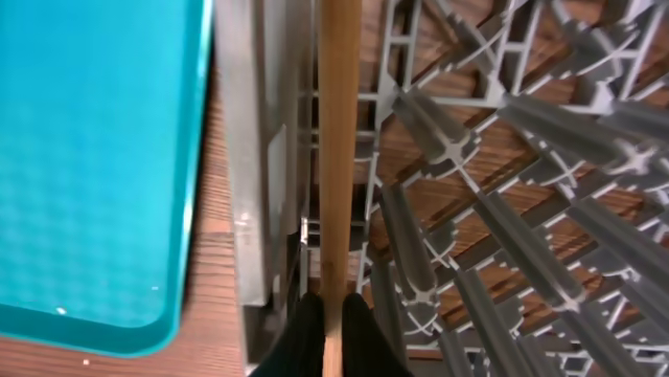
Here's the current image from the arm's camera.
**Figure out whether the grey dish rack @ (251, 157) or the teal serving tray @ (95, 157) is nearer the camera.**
the grey dish rack

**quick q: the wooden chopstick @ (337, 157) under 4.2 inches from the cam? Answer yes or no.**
yes

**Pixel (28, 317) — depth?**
9.7 inches

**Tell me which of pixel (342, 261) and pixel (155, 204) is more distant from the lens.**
pixel (155, 204)

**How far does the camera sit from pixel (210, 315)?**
9.9 inches

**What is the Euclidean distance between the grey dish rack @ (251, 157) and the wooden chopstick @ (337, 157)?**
1.1 inches

